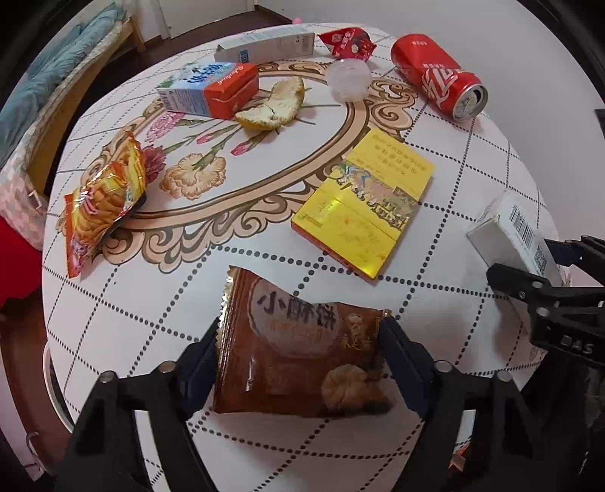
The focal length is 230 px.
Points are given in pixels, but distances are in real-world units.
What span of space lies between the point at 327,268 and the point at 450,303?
0.089 m

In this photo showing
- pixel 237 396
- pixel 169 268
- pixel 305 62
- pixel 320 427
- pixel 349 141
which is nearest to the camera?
pixel 237 396

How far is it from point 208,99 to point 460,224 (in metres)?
0.228

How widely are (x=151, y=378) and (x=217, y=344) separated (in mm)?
32

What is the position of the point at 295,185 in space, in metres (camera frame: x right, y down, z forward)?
(-0.007, -0.049, 0.152)

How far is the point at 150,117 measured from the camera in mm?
175

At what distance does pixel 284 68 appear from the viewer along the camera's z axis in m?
0.196

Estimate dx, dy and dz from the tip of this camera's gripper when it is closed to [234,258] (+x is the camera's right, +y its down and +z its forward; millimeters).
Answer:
(-43, -34, 7)

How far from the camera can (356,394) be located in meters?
0.105

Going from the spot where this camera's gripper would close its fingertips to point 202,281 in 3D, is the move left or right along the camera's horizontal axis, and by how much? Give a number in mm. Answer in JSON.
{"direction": "left", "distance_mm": 63}

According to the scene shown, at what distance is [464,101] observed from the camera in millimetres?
148

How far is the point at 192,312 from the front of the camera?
5.02 inches

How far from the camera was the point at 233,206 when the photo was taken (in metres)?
0.147

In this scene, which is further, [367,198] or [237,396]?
[367,198]

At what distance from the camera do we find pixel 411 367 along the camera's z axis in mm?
76

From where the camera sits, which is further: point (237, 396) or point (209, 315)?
point (209, 315)

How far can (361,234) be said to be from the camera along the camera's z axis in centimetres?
13.2

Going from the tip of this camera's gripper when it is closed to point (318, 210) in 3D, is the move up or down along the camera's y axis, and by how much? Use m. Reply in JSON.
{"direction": "up", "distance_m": 0.062}

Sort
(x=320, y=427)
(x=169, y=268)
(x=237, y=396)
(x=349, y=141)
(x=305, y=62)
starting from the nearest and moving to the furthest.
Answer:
(x=237, y=396), (x=320, y=427), (x=169, y=268), (x=349, y=141), (x=305, y=62)

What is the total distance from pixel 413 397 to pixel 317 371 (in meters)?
0.045

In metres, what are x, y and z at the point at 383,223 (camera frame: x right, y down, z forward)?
(0.048, -0.021, 0.134)

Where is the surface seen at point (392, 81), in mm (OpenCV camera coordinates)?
(101, -202, 197)

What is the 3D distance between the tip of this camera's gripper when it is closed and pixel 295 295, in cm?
1.4

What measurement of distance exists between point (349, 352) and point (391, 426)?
2.62 inches

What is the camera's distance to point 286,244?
0.462 ft

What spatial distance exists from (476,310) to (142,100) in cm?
40.7
